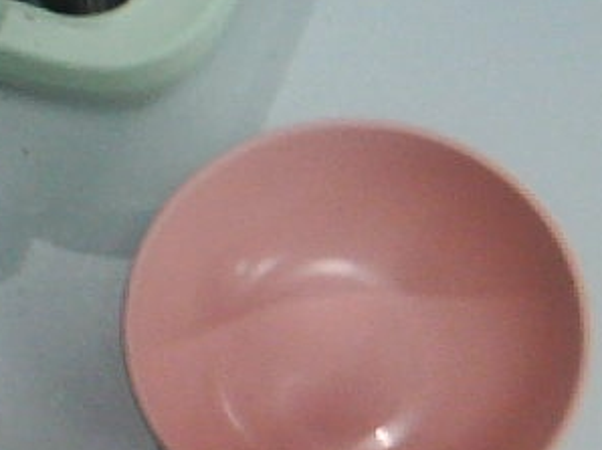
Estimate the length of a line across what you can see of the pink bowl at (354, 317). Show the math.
Actual size ≈ 13.5 cm
Opposite edges: (124, 332), (584, 332)
Apparent size = 584 − 124 = 460 px
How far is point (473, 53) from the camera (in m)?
0.381
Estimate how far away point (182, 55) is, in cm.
32.8
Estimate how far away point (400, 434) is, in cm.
32.7
